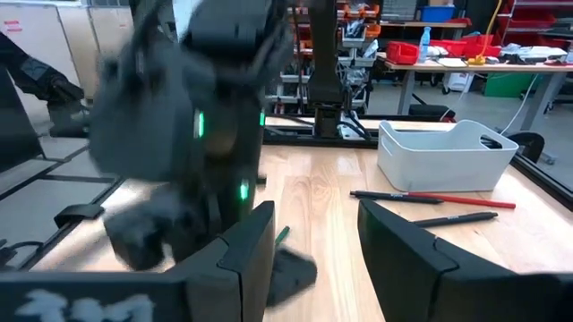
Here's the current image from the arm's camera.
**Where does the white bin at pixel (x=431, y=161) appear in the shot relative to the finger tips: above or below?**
The white bin at pixel (x=431, y=161) appears above the finger tips in the shot.

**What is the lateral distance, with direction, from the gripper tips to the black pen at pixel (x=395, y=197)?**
Roughly 0.159 metres right for the black pen at pixel (x=395, y=197).

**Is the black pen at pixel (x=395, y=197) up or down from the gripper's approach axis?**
For pointing at the black pen at pixel (x=395, y=197), the required vertical shift in the gripper frame is down.

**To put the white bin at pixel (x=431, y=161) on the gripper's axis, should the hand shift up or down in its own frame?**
For pointing at the white bin at pixel (x=431, y=161), the required vertical shift in the tool frame is down.

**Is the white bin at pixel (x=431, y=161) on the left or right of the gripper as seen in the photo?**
That's right.

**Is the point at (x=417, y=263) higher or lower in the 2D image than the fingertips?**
The point at (x=417, y=263) is lower in the 2D image.

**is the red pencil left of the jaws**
No

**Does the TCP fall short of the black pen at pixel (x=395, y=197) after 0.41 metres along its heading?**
No

